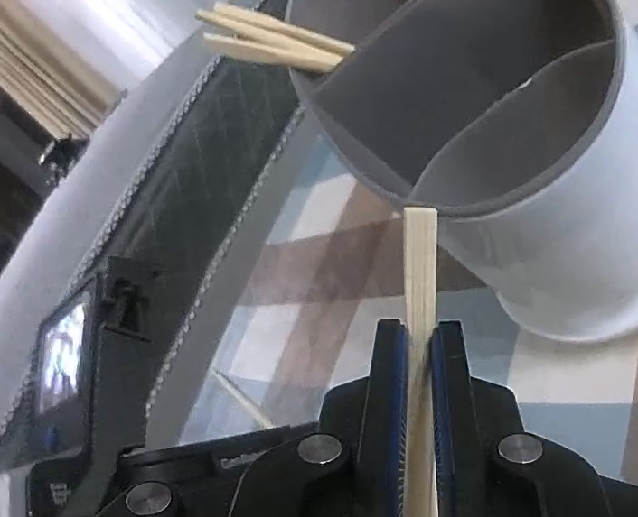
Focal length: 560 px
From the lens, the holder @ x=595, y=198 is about 151 millimeters away.
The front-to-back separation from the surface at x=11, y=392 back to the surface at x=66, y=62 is 3257 millimeters.
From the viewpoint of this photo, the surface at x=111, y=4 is 2492 millimeters away.
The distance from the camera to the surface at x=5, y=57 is 3664 millimeters.
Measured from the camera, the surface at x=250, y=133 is 897 millimeters away.
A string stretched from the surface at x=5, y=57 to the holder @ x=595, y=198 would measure 4597 millimeters.
